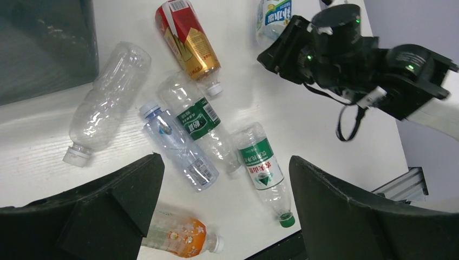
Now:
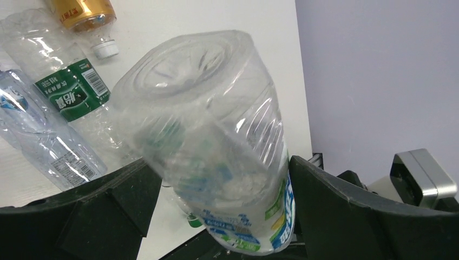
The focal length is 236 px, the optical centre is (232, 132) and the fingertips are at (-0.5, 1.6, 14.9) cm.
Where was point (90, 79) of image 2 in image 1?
[207, 110]
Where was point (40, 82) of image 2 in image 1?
[180, 115]
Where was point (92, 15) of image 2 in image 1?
[207, 68]
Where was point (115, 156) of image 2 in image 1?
[222, 164]
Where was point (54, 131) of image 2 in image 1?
[187, 147]
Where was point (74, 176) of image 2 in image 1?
[199, 177]
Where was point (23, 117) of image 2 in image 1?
[170, 138]
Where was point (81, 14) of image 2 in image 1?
[201, 69]
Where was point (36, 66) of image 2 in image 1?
[177, 106]
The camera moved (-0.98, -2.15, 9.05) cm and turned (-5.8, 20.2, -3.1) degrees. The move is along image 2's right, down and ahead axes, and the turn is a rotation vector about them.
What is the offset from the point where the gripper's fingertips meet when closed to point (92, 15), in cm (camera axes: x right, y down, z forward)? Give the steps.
Same point in image 1: (207, 68)
Lens distortion: small, but the point shifts too little to triangulate reliably
Depth by eye ≈ 27.9 cm
Right of the camera ≈ -16.9 cm
Down from the camera ≈ -14.1 cm
From the fingertips = (right, down, depth) − fingertips = (-16.9, -14.1, 27.9) − (-0.5, 1.6, 14.9) = (-16.4, -15.7, 13.0) cm
Between the fingers? no
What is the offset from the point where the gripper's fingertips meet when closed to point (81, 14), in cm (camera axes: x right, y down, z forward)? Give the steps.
Same point in image 1: (201, 69)
Lens distortion: small, but the point shifts too little to triangulate reliably
Depth by eye ≈ 27.5 cm
Right of the camera ≈ -17.9 cm
Down from the camera ≈ -13.9 cm
From the fingertips = (right, down, depth) − fingertips = (-17.9, -13.9, 27.5) − (-0.5, 1.6, 14.9) = (-17.4, -15.5, 12.6) cm
Between the fingers? no
